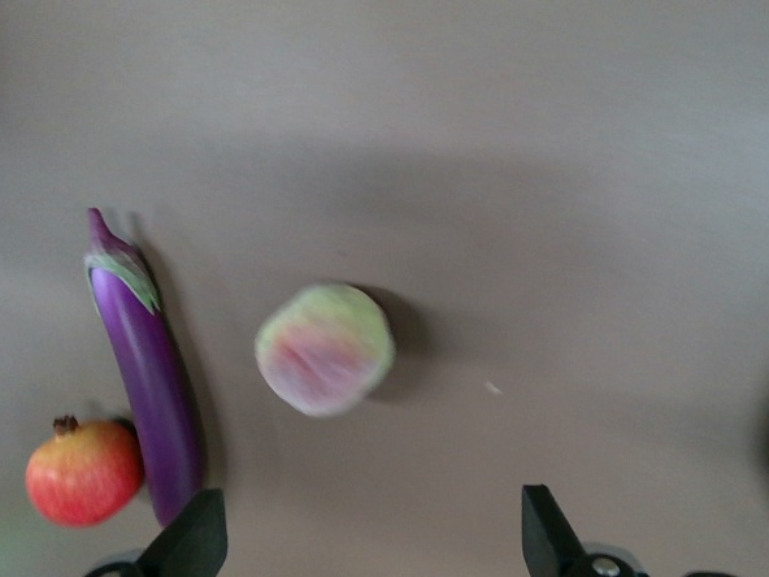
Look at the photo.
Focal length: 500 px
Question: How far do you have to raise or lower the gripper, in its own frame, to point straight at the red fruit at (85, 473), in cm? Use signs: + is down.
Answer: 7.6

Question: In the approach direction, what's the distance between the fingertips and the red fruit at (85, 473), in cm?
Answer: 18.7

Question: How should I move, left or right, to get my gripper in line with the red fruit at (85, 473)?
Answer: left

